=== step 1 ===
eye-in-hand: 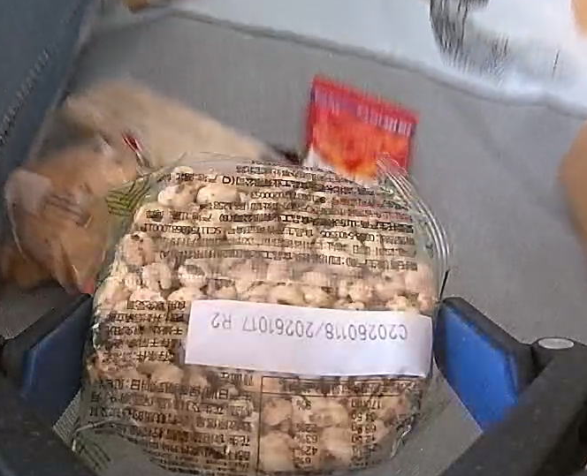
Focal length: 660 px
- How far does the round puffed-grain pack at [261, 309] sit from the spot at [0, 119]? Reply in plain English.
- The distance from the spot at [0, 119] to the round puffed-grain pack at [261, 309] is 0.183 m.
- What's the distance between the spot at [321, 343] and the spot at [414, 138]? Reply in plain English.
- The vector from the spot at [321, 343] to the spot at [414, 138] has a length of 0.266 m.
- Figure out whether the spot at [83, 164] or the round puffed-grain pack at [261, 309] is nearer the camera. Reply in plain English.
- Checking the round puffed-grain pack at [261, 309] against the spot at [83, 164], the one with less depth is the round puffed-grain pack at [261, 309].
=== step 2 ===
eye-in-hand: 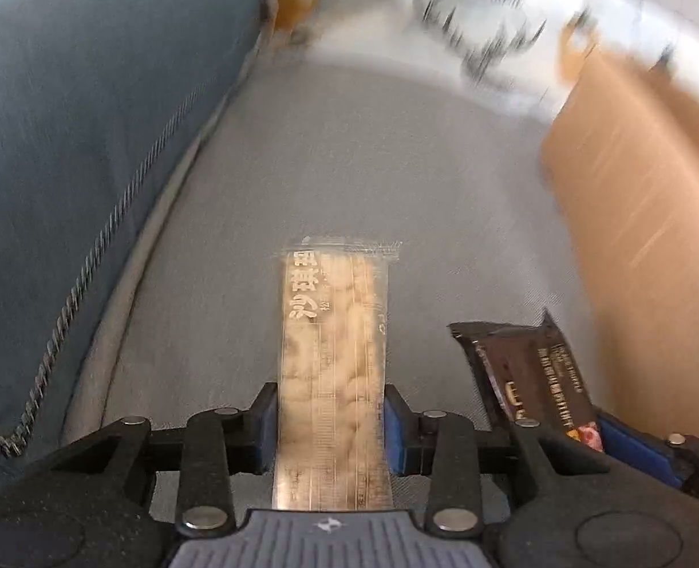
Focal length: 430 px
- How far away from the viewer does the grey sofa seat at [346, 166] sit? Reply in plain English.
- From where the picture was taken, the grey sofa seat at [346, 166] is about 0.326 m away.
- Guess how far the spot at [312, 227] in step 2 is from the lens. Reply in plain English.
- The image puts the spot at [312, 227] in step 2 at a depth of 0.288 m.
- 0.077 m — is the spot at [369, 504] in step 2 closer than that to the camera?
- Nope
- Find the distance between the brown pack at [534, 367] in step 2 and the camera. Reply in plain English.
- Relative to the camera, the brown pack at [534, 367] in step 2 sits at a depth of 0.162 m.
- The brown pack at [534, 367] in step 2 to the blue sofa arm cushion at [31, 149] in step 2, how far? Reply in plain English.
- The brown pack at [534, 367] in step 2 and the blue sofa arm cushion at [31, 149] in step 2 are 0.228 m apart.
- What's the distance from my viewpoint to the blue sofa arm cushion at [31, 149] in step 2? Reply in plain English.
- The distance from the camera to the blue sofa arm cushion at [31, 149] in step 2 is 0.134 m.
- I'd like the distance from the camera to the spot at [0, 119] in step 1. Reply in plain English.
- The estimated depth of the spot at [0, 119] in step 1 from the camera is 0.256 m.
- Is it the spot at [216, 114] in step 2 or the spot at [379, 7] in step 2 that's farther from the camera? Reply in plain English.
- Comparing how far the spot at [216, 114] in step 2 and the spot at [379, 7] in step 2 are from the camera, the farther is the spot at [379, 7] in step 2.
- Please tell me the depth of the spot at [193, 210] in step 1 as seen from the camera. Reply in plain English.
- From the lens, the spot at [193, 210] in step 1 is about 0.144 m away.
